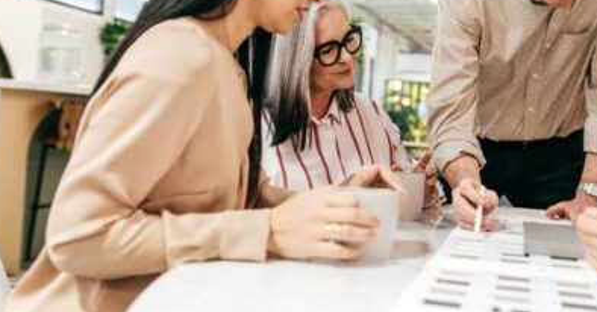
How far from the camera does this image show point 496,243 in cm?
115

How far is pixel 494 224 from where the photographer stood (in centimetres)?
138

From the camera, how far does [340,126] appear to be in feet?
7.18

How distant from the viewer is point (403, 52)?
23.1m

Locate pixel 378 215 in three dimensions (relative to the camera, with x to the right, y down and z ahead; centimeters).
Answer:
(10, 7, 94)

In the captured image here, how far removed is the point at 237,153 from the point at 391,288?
1.22 feet

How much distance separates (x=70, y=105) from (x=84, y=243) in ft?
13.0

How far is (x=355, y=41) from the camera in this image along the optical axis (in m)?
2.15

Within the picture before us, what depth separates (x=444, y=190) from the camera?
224 centimetres

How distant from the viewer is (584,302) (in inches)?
30.4

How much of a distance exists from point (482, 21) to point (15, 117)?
319 cm

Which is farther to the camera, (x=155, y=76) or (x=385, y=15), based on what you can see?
(x=385, y=15)

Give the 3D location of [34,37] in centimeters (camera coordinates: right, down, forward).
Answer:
(-292, -133, 851)

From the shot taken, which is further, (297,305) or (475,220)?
(475,220)

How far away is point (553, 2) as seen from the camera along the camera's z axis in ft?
6.30

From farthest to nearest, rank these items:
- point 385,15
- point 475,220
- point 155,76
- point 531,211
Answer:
point 385,15 > point 531,211 > point 475,220 > point 155,76

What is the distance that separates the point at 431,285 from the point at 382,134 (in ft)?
5.08

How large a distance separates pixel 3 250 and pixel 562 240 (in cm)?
397

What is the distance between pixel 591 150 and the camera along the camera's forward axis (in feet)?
6.48

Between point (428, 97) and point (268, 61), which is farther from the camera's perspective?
point (428, 97)

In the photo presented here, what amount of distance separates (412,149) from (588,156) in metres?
6.76

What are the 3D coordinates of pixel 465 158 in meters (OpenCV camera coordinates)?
(0.40, 0.01, 1.79)

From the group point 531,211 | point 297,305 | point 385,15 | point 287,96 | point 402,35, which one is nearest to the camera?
point 297,305
